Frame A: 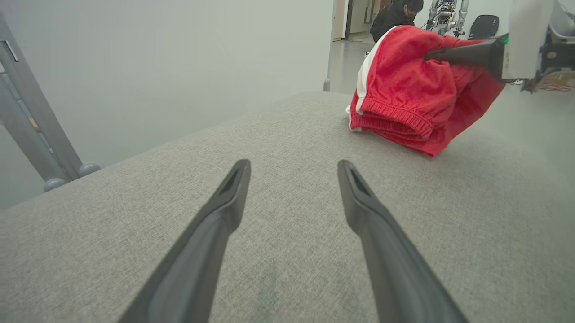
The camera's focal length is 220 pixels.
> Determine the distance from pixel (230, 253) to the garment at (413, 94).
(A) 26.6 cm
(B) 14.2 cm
(A) 26.6 cm
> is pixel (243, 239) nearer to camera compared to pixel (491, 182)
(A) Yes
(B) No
(A) Yes
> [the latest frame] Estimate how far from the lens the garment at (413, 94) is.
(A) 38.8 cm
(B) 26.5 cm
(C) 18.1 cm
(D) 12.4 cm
(B) 26.5 cm
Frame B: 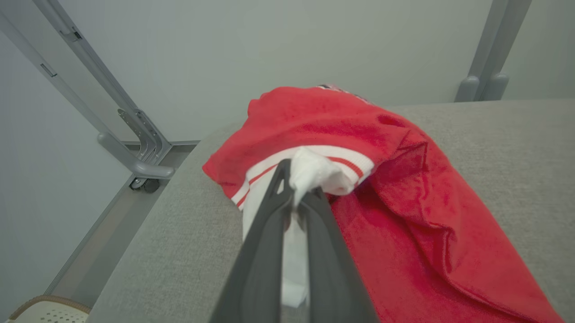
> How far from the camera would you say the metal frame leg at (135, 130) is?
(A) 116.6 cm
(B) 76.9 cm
(B) 76.9 cm
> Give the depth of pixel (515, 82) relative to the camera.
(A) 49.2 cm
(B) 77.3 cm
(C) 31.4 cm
(A) 49.2 cm
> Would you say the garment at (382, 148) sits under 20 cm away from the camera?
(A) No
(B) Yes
(B) Yes
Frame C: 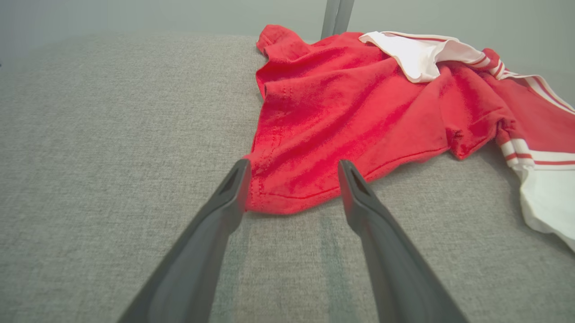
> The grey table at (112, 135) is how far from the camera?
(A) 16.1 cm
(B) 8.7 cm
(A) 16.1 cm
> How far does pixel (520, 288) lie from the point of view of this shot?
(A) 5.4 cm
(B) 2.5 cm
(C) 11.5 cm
(C) 11.5 cm
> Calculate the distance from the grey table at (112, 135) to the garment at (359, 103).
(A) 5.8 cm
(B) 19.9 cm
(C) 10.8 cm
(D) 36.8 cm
(B) 19.9 cm
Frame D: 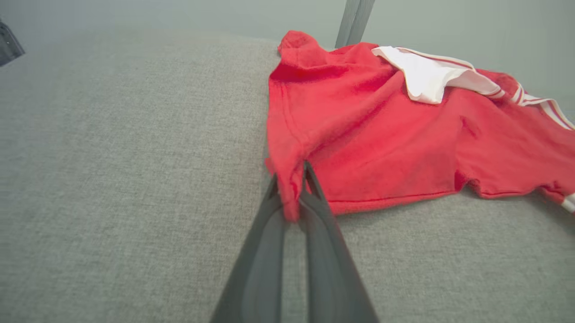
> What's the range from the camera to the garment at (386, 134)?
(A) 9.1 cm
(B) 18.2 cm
(B) 18.2 cm
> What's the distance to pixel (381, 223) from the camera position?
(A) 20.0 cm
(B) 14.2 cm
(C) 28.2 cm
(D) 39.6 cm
(B) 14.2 cm
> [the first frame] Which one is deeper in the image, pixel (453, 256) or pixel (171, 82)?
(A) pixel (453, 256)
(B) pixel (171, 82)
(B) pixel (171, 82)
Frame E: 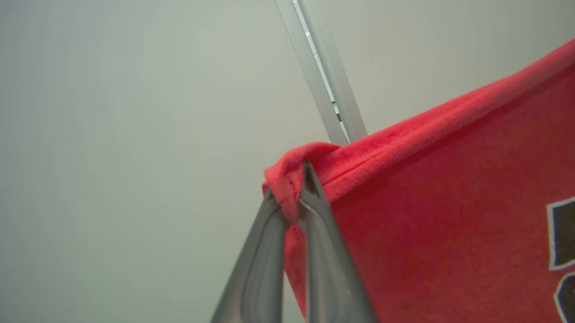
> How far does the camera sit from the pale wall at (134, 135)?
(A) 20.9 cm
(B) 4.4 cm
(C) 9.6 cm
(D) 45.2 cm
(D) 45.2 cm
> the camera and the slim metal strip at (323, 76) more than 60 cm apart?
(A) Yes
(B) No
(B) No
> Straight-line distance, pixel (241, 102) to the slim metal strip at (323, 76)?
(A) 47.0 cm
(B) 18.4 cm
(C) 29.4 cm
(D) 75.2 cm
(B) 18.4 cm
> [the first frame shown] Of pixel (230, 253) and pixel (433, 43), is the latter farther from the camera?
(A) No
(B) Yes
(B) Yes
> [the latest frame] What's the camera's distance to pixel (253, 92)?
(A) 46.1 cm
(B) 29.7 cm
(A) 46.1 cm
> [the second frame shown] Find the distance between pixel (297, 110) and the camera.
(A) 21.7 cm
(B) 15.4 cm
(B) 15.4 cm
